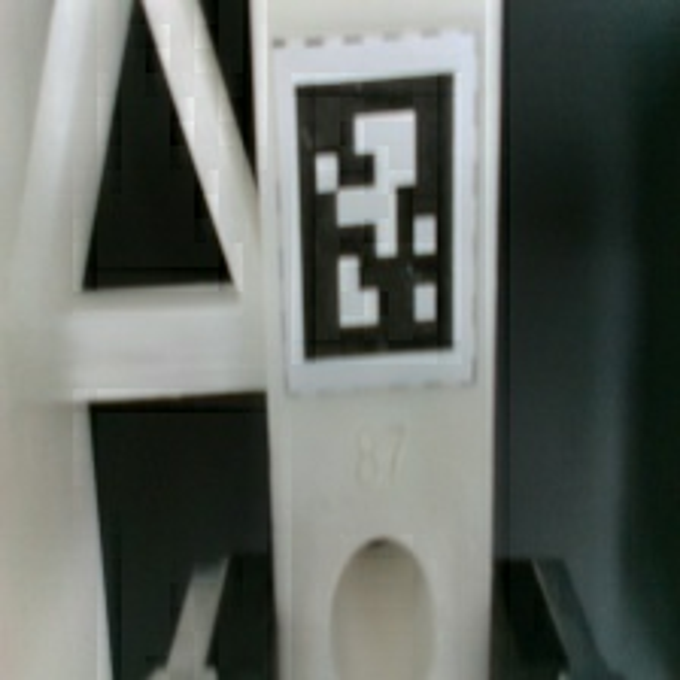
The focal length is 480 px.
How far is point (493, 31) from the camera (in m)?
0.058
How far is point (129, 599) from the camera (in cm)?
9.9
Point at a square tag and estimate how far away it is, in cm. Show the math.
Position in the image: (377, 168)
Edges: (282, 215), (476, 209)
Size in the image = sqrt((476 - 282)**2 + (215 - 209)**2) = 194 px
Real size ~ 2.5 cm
Distance from the camera = focal length * real size / size in the image = 480 * 2.5 / 194 = 6.2 cm
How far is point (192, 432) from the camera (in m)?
0.095
